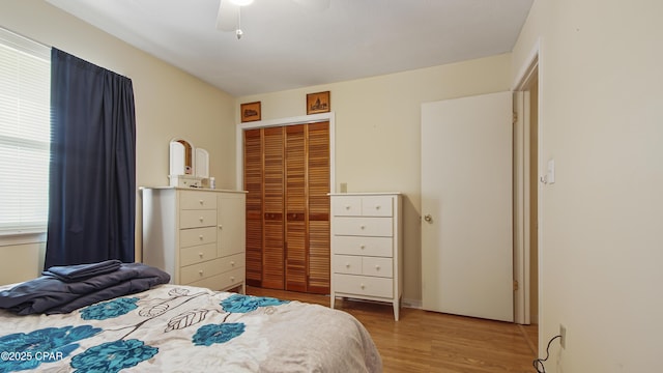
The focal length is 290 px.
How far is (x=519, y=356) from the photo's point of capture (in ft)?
6.39

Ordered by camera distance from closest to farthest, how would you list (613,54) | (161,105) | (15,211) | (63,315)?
(613,54) < (63,315) < (15,211) < (161,105)

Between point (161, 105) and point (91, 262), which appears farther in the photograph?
point (161, 105)

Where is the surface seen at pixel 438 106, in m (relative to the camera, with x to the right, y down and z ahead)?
(1.03, -0.77, 2.76)

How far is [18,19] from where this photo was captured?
182cm

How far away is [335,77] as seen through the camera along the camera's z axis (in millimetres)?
3188

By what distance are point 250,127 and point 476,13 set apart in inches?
107

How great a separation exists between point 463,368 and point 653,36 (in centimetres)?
187

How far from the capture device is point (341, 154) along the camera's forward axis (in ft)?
10.8

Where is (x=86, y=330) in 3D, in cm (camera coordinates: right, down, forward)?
(-90, 53, 105)

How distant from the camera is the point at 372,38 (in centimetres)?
243

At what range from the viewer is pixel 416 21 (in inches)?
85.7

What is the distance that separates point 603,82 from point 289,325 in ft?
4.81

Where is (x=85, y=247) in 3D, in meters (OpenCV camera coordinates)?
(-1.79, 0.44, 2.08)

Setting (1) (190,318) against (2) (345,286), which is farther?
(2) (345,286)

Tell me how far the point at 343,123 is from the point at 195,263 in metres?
2.09

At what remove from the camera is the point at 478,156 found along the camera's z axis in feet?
8.53

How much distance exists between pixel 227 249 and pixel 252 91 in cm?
195

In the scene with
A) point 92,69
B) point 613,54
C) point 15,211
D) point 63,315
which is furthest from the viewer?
point 92,69

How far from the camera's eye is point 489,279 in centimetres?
254

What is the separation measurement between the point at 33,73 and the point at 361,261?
283cm

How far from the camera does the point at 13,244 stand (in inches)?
70.5

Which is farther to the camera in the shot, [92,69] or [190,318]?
[92,69]
